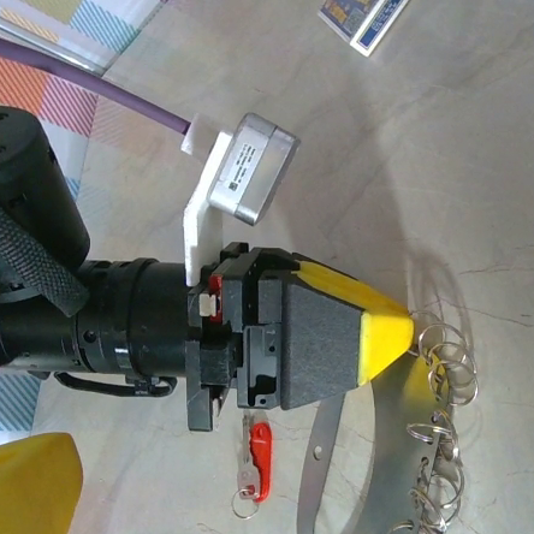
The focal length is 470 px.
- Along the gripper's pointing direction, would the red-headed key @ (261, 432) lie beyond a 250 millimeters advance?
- no
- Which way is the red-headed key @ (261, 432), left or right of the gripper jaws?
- Going by the photo, left.
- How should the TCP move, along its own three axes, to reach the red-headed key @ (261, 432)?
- Move 32 millimeters left, 157 millimeters down and 167 millimeters forward.
